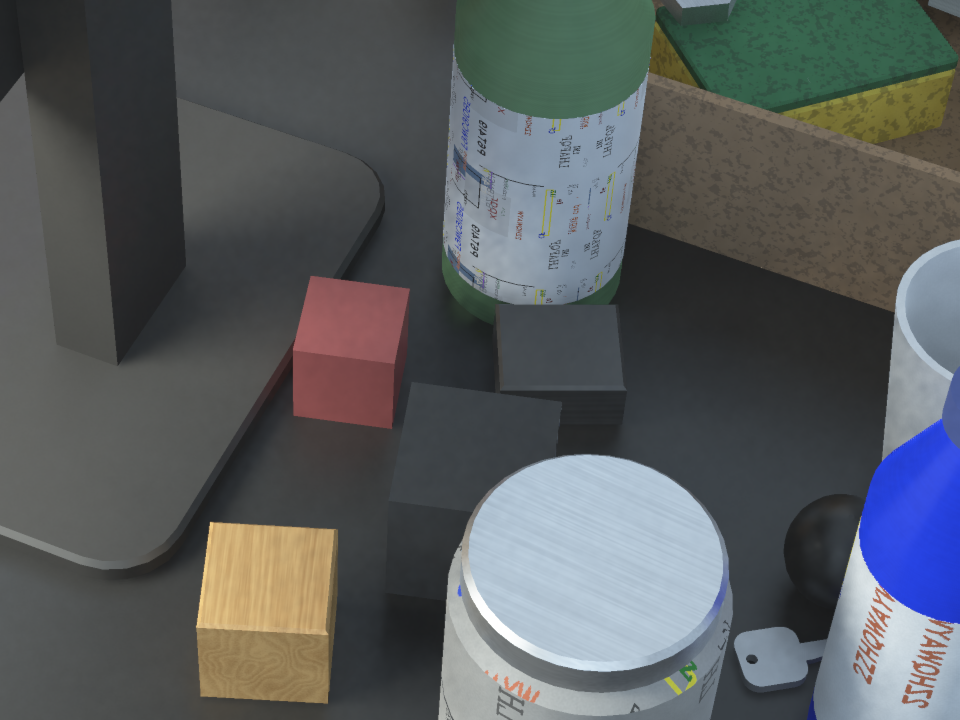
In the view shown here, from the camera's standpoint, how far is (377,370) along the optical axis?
2.902 ft

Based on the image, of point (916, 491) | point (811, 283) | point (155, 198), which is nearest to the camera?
point (916, 491)

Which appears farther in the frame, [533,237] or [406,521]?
[533,237]

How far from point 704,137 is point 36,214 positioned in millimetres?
256

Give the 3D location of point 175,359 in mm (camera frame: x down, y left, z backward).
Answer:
(0, 111, -911)

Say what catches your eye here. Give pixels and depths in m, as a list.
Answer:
- block (562, 358): 0.905 m
- jar (586, 598): 0.729 m

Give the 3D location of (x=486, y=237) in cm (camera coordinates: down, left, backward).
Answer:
(-4.5, -0.2, -91.1)

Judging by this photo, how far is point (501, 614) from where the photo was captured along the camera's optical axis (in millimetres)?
724

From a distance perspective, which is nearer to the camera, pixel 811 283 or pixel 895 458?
pixel 895 458

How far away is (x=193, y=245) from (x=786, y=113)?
236 millimetres

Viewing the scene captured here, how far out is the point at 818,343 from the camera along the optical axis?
94.6 centimetres

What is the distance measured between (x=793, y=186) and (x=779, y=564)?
0.148 m

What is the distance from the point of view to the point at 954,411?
2.294 ft

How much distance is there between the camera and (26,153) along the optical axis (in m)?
0.976

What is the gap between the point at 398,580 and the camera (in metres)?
0.854

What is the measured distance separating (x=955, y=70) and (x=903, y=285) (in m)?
0.235

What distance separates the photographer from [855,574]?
75.9 centimetres

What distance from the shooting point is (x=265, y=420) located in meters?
0.908
